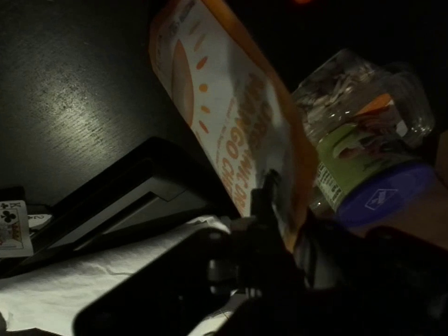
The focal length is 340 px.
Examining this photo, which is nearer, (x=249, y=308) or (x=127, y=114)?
(x=249, y=308)

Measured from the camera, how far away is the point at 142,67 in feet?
0.925

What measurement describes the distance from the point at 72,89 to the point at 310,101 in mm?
215

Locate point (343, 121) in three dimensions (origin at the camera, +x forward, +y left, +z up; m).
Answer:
(0.313, -0.108, 0.042)

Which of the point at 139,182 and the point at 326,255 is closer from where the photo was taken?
the point at 326,255

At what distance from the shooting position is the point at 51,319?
16.18 inches

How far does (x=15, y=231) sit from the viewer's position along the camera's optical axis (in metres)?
0.343

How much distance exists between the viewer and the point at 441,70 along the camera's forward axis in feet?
1.361

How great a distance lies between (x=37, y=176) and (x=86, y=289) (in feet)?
0.492

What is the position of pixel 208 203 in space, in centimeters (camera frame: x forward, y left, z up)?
(41.6, 1.9, -4.3)

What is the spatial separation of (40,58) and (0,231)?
19.3 cm

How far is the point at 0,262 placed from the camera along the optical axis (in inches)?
14.83

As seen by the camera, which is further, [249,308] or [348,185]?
[348,185]

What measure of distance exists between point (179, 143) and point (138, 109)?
0.067m

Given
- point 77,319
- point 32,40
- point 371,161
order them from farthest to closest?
point 371,161 → point 32,40 → point 77,319

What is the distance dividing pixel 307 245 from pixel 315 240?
0.011m

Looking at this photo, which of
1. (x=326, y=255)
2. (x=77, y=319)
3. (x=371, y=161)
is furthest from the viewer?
(x=371, y=161)

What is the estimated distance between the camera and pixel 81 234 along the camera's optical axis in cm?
37.3

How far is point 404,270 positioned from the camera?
0.111 meters

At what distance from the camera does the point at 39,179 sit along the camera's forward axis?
13.28 inches

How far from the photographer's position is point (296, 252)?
5.74 inches

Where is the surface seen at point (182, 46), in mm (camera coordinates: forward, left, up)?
(200, 24, 71)

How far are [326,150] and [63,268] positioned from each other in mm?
312
